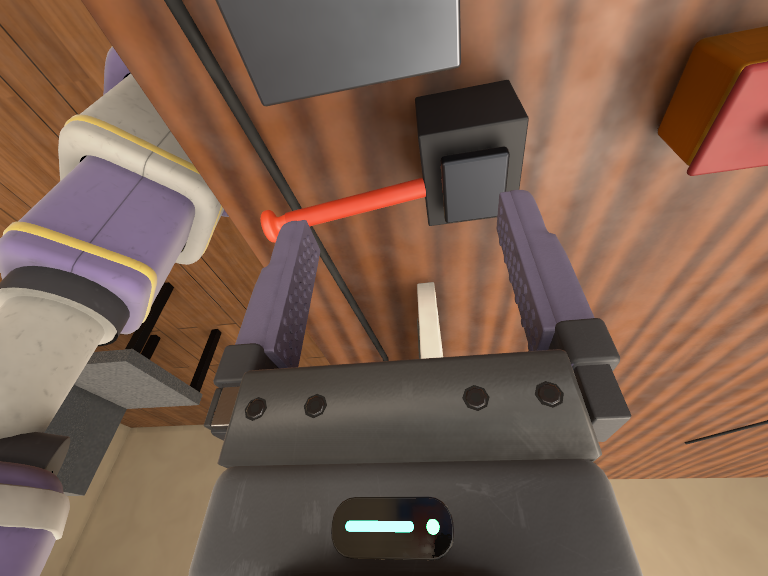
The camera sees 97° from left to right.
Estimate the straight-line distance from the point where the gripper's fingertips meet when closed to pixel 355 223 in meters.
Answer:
0.29

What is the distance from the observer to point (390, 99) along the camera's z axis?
0.30 meters

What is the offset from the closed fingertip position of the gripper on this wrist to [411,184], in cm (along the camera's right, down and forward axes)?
(1.6, -6.2, 15.7)

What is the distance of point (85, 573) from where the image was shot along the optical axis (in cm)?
292.4

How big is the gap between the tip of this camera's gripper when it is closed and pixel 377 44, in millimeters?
88

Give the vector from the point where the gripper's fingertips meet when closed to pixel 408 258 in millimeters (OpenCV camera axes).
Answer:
(26, -16, 332)

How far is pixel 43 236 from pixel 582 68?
21.57 inches

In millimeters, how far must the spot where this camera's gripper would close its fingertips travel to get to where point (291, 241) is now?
41

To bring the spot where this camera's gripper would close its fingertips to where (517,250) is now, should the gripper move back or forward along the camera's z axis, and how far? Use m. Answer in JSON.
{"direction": "back", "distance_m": 0.029}

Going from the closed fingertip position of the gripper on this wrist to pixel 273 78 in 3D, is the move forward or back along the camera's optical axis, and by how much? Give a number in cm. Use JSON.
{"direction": "forward", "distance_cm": 3.6}

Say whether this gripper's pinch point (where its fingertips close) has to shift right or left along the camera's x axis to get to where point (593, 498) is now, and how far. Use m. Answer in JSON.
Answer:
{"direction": "right", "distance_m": 0.024}

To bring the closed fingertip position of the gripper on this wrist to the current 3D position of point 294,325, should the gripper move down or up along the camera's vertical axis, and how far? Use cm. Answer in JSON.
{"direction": "down", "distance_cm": 3.6}

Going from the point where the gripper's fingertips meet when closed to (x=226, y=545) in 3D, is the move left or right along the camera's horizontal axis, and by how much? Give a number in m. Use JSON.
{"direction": "left", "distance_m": 0.032}

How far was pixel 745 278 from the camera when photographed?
477 mm

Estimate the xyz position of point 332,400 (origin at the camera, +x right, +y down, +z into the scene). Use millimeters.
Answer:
(-10, 23, 69)

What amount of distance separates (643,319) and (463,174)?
1.605 ft

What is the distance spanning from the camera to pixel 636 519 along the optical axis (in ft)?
8.10

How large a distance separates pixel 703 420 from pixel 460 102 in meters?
1.15

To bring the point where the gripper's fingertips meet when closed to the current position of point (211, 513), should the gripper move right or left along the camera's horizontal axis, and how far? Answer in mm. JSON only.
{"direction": "left", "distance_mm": 37}

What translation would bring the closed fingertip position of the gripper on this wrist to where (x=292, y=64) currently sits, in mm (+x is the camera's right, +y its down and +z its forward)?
(-49, -80, 32)
